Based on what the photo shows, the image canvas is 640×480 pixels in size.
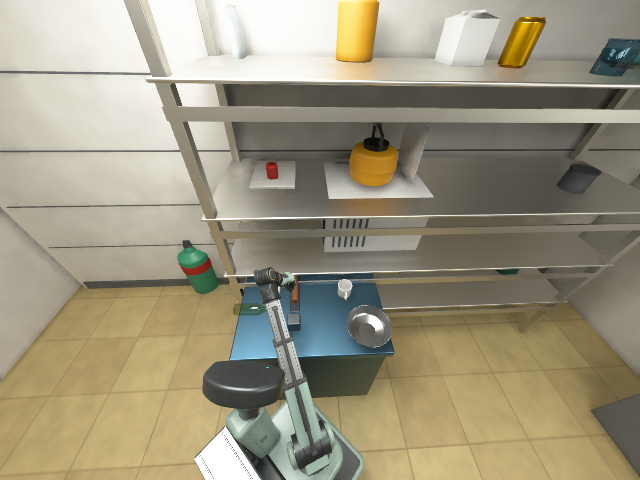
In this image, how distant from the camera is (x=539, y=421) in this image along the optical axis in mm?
1811

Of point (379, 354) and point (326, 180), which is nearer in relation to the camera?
point (379, 354)

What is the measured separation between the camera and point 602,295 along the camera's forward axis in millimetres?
2302

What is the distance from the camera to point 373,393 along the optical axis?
1.927 m

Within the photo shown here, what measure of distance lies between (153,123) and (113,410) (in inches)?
83.23

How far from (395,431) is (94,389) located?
2360mm

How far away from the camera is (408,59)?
1.347 m

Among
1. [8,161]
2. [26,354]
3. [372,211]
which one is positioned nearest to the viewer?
[372,211]

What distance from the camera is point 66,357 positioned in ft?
6.841

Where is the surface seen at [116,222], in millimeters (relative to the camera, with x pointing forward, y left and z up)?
(2071, 1756, 151)

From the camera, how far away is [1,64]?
1324 millimetres

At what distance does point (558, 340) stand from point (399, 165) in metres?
2.333

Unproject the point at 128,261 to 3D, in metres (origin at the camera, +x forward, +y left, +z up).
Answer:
(2.394, 1.910, -0.214)

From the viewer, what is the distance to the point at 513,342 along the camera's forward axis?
2259mm

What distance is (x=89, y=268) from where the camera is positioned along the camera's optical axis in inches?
95.71

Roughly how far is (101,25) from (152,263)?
6.183 ft

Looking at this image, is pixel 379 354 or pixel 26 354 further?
pixel 26 354

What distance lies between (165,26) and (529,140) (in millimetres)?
2446

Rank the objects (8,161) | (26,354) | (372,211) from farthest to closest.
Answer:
(26,354)
(8,161)
(372,211)

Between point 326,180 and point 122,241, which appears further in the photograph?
point 122,241

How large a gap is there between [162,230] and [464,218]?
2632 millimetres

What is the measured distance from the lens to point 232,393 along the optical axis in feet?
1.972

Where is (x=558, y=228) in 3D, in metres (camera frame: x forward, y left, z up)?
(1.393, -1.384, 0.067)
